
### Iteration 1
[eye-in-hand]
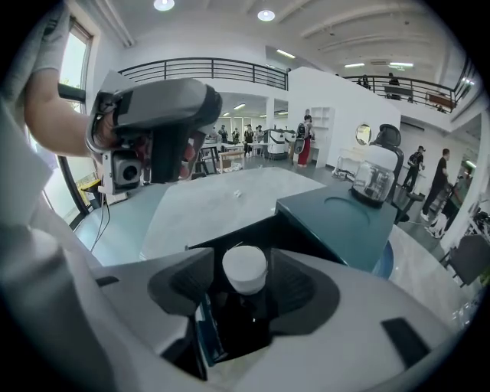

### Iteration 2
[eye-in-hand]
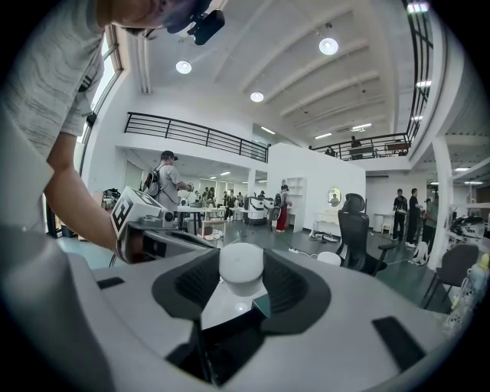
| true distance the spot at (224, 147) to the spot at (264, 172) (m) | 2.17 |
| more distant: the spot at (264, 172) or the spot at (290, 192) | spot at (264, 172) |
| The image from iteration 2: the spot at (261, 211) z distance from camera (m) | 4.26 |
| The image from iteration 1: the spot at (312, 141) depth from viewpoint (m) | 3.19 |
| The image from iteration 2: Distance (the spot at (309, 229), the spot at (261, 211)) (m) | 1.82 |
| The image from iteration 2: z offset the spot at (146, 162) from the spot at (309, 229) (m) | 0.57 |
